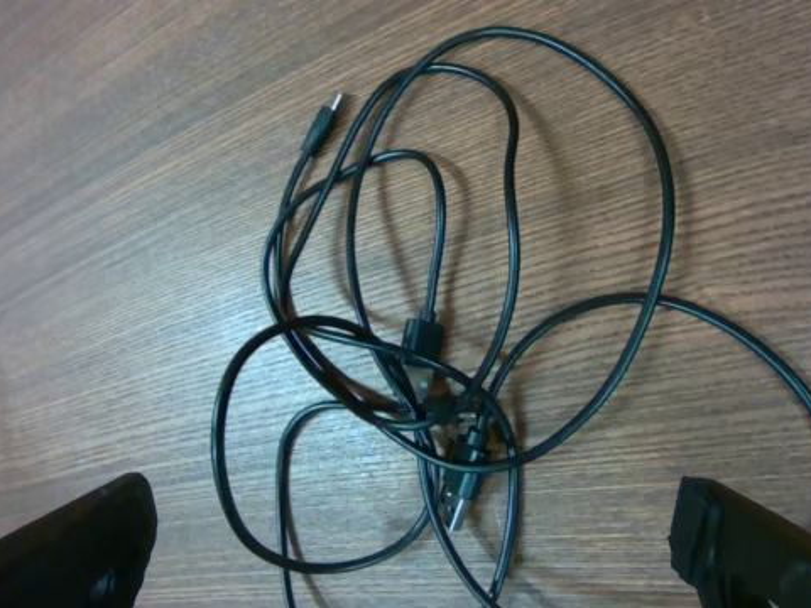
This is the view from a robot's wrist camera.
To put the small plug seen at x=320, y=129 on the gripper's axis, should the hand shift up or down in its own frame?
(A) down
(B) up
B
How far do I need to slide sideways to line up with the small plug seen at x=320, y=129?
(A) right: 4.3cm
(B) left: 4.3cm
B
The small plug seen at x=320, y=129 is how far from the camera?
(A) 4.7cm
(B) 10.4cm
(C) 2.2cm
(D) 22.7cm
D
